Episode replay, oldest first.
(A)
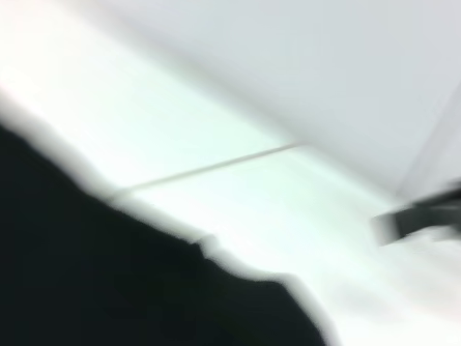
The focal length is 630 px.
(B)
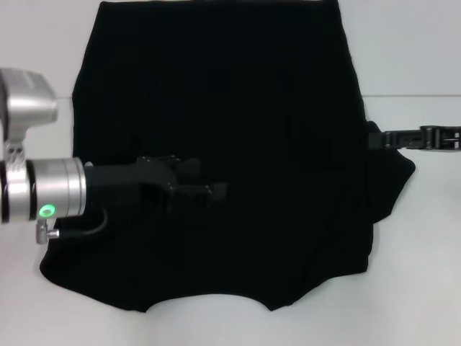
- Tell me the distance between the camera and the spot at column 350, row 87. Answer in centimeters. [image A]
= 84.8
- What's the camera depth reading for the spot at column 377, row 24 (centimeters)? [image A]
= 81.6
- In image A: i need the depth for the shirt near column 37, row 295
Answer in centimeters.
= 39.7
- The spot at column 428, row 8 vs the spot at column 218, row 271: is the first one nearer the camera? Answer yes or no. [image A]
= no
